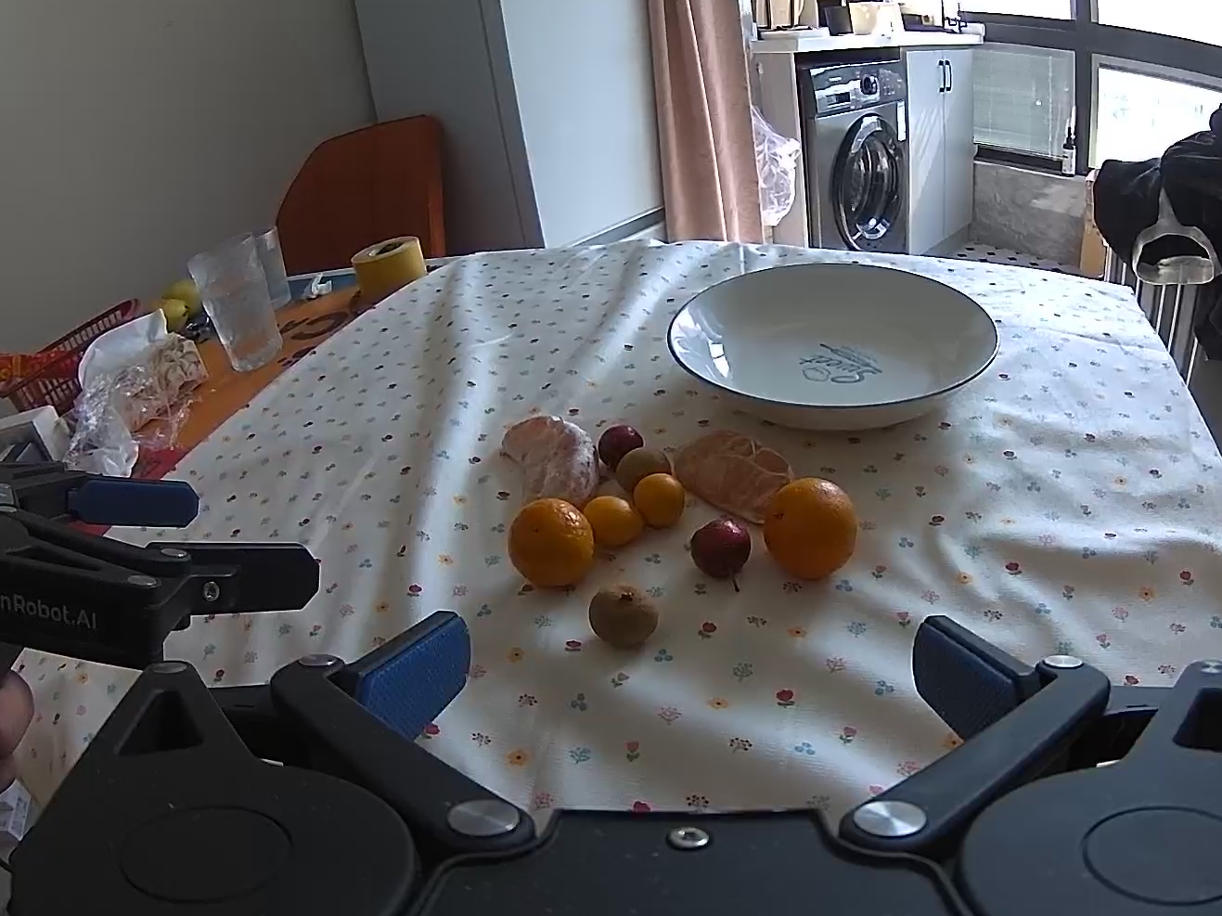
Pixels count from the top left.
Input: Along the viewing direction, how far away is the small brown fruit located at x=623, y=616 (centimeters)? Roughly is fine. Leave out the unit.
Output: 27
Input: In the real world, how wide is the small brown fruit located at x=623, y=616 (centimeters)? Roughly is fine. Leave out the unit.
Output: 3
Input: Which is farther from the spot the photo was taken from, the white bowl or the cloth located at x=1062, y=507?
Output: white bowl
